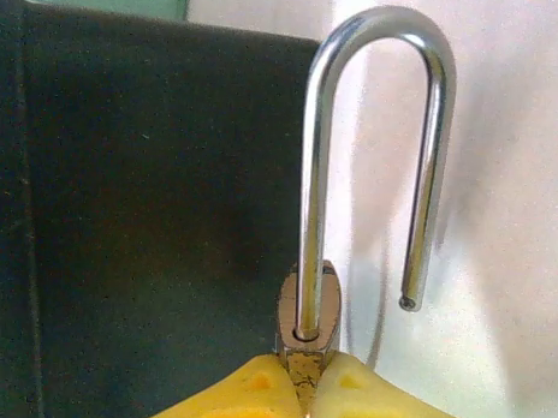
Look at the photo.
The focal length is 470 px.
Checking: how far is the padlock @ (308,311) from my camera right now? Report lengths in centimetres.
8.5 cm
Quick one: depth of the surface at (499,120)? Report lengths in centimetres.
8.2 cm
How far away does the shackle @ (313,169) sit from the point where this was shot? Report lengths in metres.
0.075 m
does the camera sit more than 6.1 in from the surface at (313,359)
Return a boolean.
False
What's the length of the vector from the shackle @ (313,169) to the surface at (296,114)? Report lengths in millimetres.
63 mm
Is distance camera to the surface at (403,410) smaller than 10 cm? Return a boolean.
True
